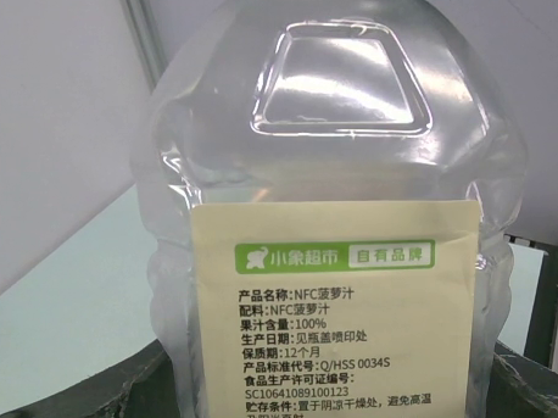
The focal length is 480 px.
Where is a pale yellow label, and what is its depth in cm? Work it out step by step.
Pixel: (336, 305)
Opposite edges: (206, 381), (466, 381)
Apparent span = 466 - 206 = 260 px
Actual span ≈ 5.2 cm
Distance = focal length × actual span / apparent span = 480 × 5.2 / 260 = 9.6 cm
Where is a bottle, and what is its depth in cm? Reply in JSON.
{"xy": [323, 87], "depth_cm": 9.3}
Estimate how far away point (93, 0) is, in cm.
70.8
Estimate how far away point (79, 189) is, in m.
0.768
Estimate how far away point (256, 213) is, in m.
0.085
